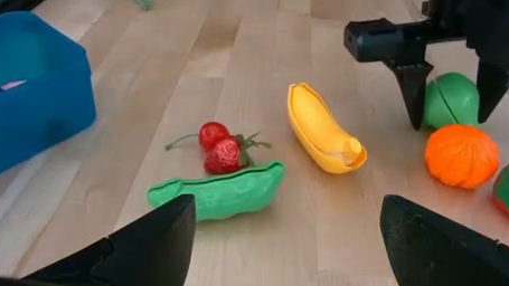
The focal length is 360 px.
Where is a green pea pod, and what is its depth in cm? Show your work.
Location: (237, 192)
Endpoints: (214, 177), (222, 219)
Size in the image = sqrt((222 - 214)^2 + (219 - 177)^2) = 43 px
True size: about 2.8 cm
Depth = focal length * true size / size in the image = 360 * 2.8 / 43 = 23.4 cm
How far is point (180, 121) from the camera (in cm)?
32.8
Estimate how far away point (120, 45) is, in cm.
42.7
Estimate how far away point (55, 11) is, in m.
0.488
